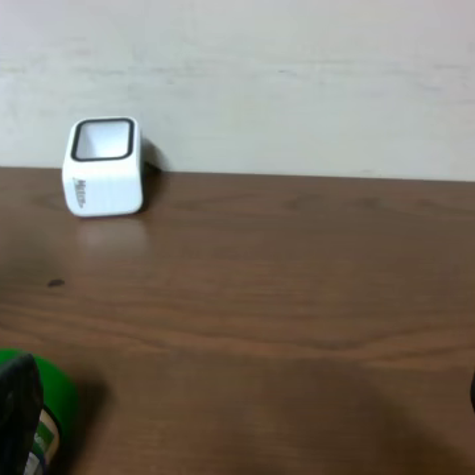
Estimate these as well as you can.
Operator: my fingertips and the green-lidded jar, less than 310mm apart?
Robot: yes
